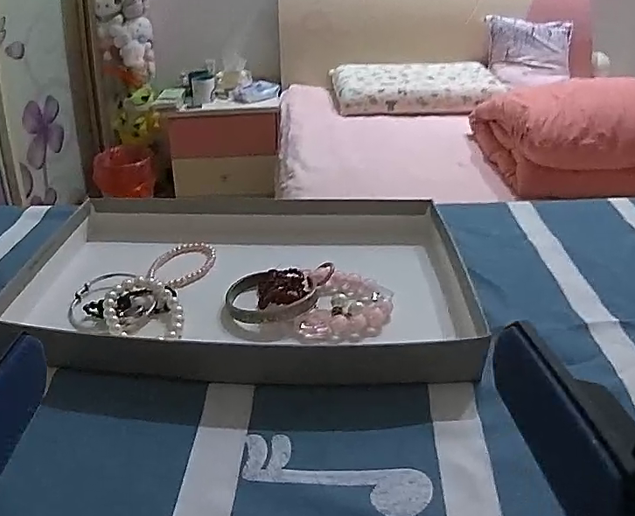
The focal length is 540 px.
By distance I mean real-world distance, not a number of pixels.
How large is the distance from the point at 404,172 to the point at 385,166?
61 millimetres

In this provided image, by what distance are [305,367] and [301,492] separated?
7.9cm

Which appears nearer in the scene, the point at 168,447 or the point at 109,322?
the point at 168,447

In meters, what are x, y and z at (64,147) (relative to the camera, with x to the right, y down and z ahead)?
(-1.033, -0.431, 2.001)

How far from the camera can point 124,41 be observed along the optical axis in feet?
6.492

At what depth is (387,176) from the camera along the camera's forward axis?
1.433m

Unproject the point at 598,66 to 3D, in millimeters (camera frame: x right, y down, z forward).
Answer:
(1370, -854, 2217)

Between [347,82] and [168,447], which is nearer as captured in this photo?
[168,447]

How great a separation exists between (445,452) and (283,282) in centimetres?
17.5

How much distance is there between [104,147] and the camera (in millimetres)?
2375

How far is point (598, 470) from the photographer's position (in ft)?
0.236

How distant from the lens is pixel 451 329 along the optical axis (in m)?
0.369

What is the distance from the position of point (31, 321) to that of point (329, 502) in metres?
0.256

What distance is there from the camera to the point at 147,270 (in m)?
0.438

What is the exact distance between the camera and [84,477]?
251 mm

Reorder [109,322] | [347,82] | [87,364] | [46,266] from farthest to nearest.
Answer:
[347,82], [46,266], [109,322], [87,364]

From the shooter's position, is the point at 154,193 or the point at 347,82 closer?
the point at 347,82

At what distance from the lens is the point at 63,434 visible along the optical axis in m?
0.277

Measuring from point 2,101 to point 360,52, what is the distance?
1464mm

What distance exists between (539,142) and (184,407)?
1.144 m

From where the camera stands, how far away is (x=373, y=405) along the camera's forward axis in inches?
12.12

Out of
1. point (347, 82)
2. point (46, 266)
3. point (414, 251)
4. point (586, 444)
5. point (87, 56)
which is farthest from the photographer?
point (87, 56)

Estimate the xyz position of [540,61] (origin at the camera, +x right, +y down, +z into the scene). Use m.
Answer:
(0.990, -0.817, 2.103)
